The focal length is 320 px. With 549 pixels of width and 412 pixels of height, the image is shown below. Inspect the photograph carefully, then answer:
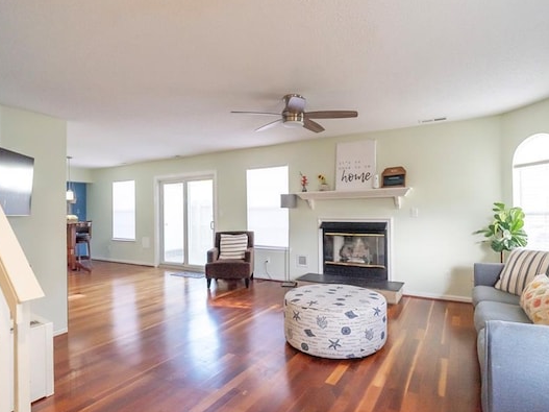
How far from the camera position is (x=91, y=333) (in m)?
3.24

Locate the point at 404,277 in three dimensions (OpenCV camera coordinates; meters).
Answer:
(1.84, 1.01, 4.47)

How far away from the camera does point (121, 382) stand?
228cm

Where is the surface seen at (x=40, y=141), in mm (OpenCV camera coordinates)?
(-2441, -673, 3449)

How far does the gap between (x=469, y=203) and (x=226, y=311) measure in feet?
11.0

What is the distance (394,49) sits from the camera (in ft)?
7.33

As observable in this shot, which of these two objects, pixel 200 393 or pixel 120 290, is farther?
pixel 120 290

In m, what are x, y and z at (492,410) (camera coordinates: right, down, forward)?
(1.06, 1.00, 1.52)

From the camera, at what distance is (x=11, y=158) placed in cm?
272

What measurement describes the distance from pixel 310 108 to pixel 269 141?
5.90 ft

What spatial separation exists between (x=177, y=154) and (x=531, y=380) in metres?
6.06

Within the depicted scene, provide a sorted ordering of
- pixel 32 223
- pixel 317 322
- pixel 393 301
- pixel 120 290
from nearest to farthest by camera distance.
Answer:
pixel 317 322
pixel 32 223
pixel 393 301
pixel 120 290

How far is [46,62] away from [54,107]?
1.09m

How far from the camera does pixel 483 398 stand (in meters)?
1.70

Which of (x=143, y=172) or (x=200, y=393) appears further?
(x=143, y=172)

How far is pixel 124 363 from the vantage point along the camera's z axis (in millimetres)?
2558

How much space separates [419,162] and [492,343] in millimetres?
3263

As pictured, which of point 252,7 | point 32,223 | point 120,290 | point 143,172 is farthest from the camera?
point 143,172

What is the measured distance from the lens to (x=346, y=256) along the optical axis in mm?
4930

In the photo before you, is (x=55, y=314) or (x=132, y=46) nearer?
(x=132, y=46)

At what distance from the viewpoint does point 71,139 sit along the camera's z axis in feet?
15.9

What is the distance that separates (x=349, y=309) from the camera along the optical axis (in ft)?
8.40

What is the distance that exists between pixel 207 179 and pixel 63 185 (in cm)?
313
